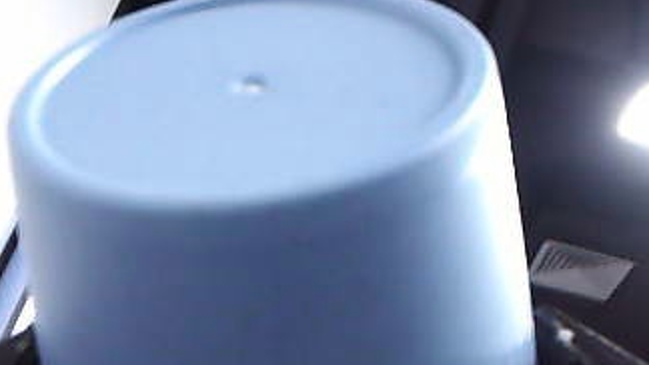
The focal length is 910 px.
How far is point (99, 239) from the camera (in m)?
0.092
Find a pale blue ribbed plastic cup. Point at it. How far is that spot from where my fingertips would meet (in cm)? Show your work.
Where the fingertips would meet: pixel (295, 341), depth ≈ 13.3 cm
Pale blue ribbed plastic cup: pixel (271, 279), depth ≈ 9.0 cm
Ahead = object depth - fingertip depth = 9.0 - 13.3 = -4.3 cm
Right of the fingertips ≈ -0.2 cm
Down from the fingertips ≈ -1.5 cm
Straight-line distance = sqrt(ahead^2 + right^2 + down^2) = sqrt((-4.3)^2 + (-0.2)^2 + (-1.5)^2) = 4.6 cm
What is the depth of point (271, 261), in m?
0.090
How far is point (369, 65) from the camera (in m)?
0.105
